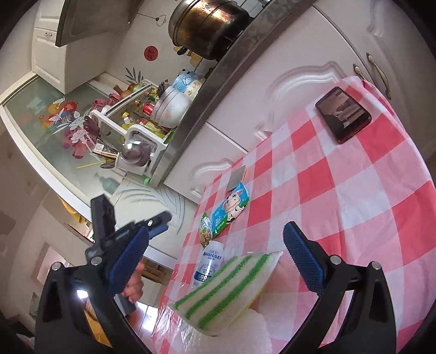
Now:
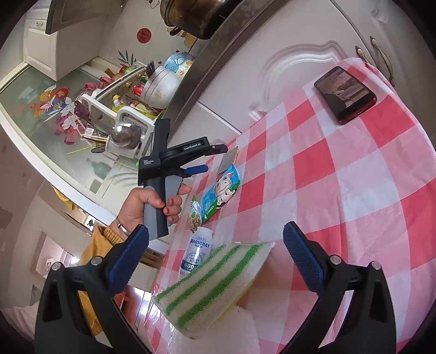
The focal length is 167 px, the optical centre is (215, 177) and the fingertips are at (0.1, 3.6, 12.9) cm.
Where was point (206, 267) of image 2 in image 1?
[221, 275]
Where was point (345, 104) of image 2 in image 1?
[343, 124]
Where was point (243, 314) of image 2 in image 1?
[255, 316]
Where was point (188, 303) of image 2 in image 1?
[206, 307]
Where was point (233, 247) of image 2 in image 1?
[244, 257]
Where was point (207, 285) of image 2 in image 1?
[224, 291]
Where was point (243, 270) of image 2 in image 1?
[256, 276]
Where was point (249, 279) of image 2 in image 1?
[261, 284]
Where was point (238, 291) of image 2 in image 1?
[251, 295]
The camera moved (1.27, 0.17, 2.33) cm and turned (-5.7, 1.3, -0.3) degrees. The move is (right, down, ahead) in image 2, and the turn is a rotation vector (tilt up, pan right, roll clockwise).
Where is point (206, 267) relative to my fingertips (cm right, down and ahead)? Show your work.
Same point in image 1: (221, 275)
Lens distortion: too large to triangulate
Estimated depth ≈ 17.8 cm
Right of the camera ≈ -1.1 cm
Down from the camera ≈ 10.6 cm
Offset = (right, down, depth) − fingertips = (-1.1, 10.6, 17.8) − (0.1, 3.6, 12.9) = (-1.2, 7.0, 4.9) cm
Is that point where the fingertips would close? no
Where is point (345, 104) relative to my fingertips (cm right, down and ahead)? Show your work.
Same point in image 1: (343, 124)
Lens distortion: too large to triangulate
Estimated depth ≈ 15.0 cm
Right of the camera ≈ 16.6 cm
Down from the camera ≈ -9.4 cm
Offset = (right, down, depth) − fingertips = (16.6, -9.4, 15.0) − (0.1, 3.6, 12.9) = (16.5, -13.0, 2.1) cm
Is that point where the fingertips would close? no
